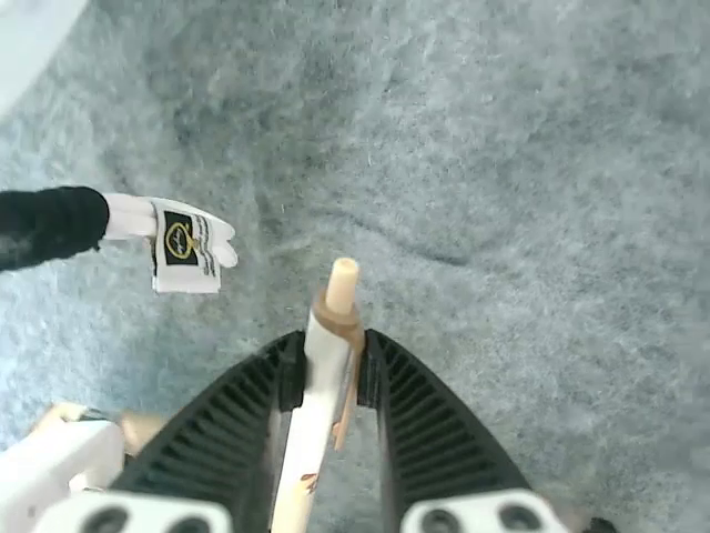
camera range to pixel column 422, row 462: 9.0 cm
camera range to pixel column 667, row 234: 22.4 cm
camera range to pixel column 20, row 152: 27.0 cm
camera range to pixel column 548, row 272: 23.5 cm
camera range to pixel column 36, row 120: 26.5 cm
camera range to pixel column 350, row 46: 22.9 cm
